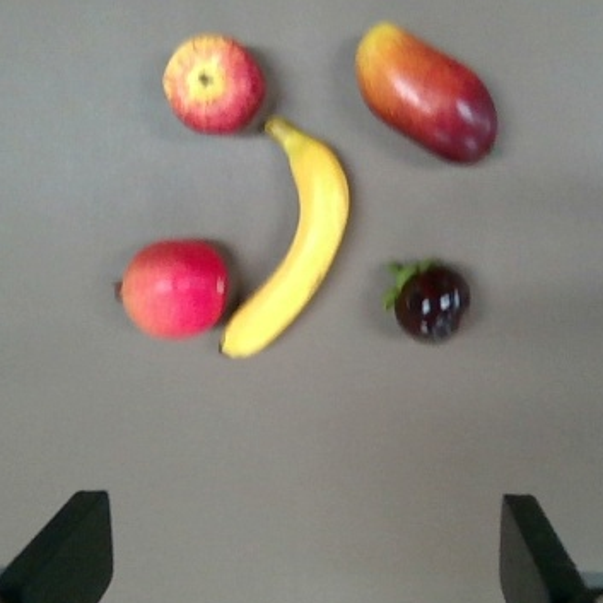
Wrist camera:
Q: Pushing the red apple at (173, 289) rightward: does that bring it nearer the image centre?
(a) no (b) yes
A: (b)
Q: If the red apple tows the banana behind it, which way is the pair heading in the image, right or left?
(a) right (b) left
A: (b)
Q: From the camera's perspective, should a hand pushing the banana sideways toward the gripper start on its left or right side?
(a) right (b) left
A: (b)
